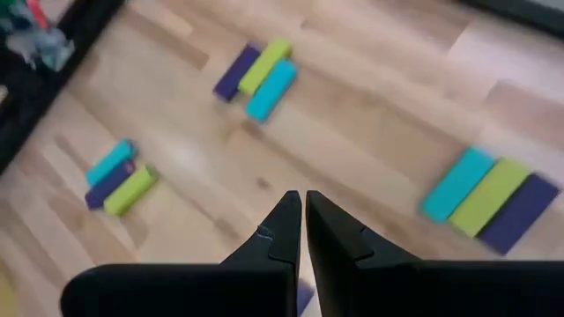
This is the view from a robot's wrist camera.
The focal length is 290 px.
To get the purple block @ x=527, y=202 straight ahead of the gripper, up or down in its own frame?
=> down
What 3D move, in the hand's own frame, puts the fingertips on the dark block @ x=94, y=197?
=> left: 25.4 cm; down: 12.7 cm; forward: 23.3 cm
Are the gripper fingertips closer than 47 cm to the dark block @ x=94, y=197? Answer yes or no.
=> yes
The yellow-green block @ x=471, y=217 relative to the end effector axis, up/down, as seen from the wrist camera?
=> down: 8.3 cm
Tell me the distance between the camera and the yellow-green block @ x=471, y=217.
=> ~25.1 cm
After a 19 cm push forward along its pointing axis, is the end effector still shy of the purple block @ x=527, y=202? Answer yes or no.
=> no
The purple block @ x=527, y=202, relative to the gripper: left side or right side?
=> right
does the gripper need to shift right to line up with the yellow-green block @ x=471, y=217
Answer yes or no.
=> yes
